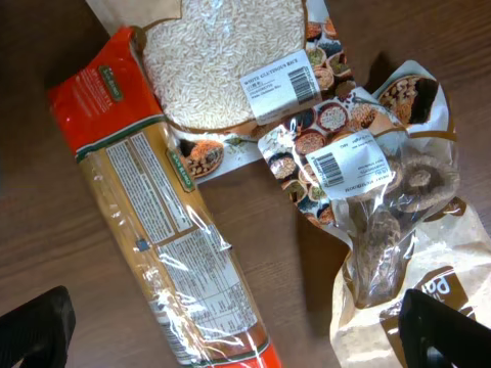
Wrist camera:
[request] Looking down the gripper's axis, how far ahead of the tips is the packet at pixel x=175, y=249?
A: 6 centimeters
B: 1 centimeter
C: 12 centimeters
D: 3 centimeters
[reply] C
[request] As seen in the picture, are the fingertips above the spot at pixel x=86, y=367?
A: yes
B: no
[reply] A
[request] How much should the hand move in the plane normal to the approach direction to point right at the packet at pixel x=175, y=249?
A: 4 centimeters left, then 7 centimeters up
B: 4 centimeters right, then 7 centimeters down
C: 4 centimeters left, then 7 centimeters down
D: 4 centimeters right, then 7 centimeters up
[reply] C
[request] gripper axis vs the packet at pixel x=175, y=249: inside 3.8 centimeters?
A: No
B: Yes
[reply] A
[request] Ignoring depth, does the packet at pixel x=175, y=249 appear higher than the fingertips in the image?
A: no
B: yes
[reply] B
